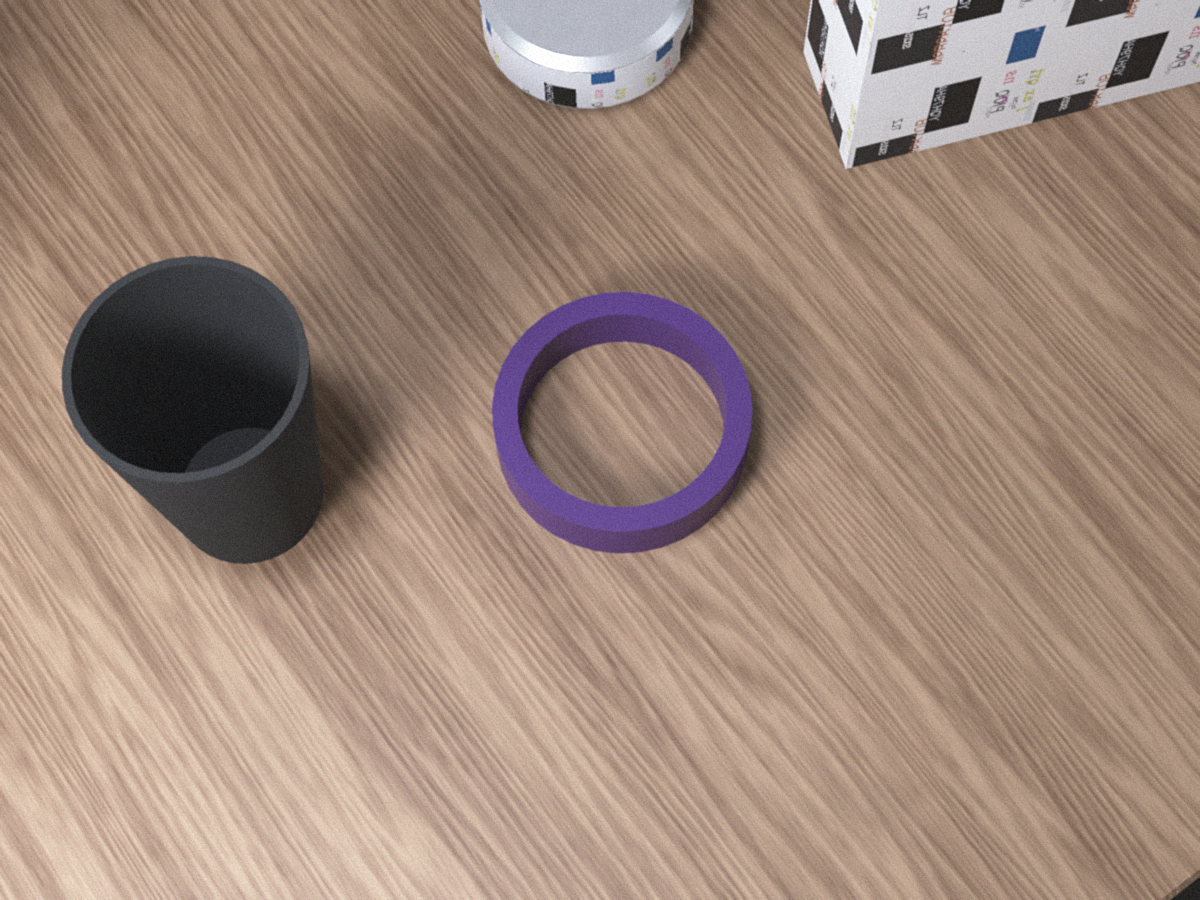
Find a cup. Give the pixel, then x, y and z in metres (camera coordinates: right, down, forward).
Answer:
(202, 403), at (-0.144, -0.017, 0.728)

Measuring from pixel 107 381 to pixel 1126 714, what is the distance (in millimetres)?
370

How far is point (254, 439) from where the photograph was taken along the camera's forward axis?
2.460 ft

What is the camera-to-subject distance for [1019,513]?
73.9 centimetres

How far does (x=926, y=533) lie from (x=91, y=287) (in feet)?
1.09

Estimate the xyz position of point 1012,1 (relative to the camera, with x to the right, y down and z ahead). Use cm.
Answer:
(14.5, -15.8, 71.0)

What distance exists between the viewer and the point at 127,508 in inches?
29.32

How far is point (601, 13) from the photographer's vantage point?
2.561 ft

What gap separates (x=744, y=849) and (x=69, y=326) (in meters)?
0.32

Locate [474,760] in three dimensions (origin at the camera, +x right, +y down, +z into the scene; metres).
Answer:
(-0.044, 0.109, 0.708)

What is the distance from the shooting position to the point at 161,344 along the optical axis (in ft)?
2.25

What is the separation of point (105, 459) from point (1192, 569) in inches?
15.15

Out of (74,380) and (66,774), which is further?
(66,774)

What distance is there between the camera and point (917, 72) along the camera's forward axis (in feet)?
2.42

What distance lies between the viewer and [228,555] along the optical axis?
2.375ft

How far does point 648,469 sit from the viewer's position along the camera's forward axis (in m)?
0.75

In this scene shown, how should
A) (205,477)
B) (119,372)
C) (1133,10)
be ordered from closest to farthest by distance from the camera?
(205,477)
(119,372)
(1133,10)

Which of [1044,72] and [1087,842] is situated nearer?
[1087,842]
